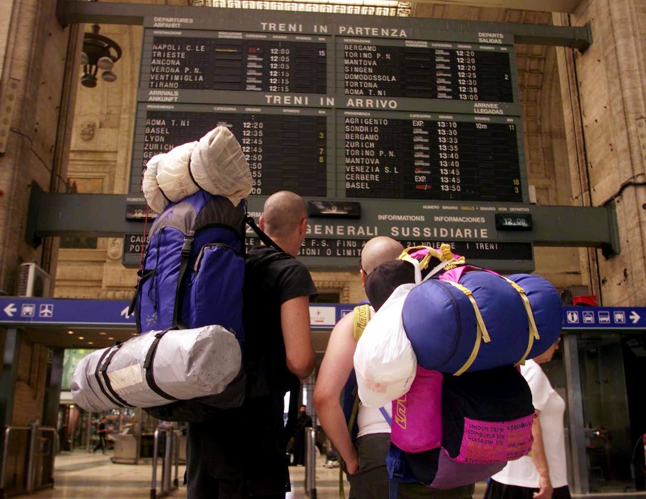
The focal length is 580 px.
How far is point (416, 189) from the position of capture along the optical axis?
7.22m

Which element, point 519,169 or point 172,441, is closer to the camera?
point 519,169

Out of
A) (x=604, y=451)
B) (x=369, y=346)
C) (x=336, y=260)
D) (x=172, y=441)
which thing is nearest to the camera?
(x=369, y=346)

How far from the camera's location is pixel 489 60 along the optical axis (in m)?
7.90

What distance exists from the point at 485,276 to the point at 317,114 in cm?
604

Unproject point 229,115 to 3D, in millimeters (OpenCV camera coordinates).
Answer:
(-1152, -1650, 7199)

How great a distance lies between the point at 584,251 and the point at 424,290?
841 cm

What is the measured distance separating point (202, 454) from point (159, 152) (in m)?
5.62

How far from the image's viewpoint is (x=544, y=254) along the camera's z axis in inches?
671

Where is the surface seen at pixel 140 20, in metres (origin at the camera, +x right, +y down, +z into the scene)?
(-2.46, -3.08, 7.84)

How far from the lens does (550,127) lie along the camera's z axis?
1898cm

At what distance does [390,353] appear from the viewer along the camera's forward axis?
1.52 m

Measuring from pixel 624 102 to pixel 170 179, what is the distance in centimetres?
803

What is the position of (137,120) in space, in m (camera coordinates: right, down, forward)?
(-2.24, -1.57, 7.07)

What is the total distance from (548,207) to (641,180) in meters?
1.51

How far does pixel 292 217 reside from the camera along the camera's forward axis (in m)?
2.35

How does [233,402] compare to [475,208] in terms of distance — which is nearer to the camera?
[233,402]

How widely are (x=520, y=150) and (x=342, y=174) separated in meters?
2.35

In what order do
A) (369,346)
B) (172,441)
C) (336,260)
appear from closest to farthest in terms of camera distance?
(369,346) < (336,260) < (172,441)

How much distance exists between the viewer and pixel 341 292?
56.8 ft

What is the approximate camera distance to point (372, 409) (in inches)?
84.1

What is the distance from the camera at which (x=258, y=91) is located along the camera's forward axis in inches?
290
